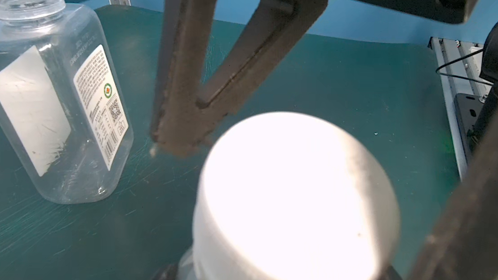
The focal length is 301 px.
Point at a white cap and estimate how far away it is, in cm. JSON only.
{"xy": [296, 208], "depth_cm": 6.3}
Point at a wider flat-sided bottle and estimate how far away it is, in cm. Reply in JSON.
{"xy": [48, 96], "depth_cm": 19.6}
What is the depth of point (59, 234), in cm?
22.7
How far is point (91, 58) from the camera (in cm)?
21.7
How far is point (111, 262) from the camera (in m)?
0.21
